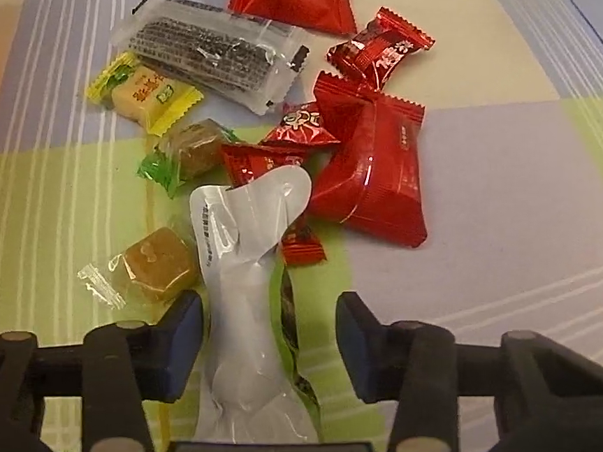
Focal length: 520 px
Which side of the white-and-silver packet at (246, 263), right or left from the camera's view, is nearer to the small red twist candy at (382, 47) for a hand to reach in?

Right

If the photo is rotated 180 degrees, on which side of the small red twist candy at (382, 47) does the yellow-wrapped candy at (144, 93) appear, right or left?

Right

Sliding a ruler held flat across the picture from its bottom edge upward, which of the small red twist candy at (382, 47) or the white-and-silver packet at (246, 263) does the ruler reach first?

The white-and-silver packet

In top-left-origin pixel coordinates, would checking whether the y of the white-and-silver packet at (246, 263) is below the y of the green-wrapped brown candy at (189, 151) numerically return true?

No

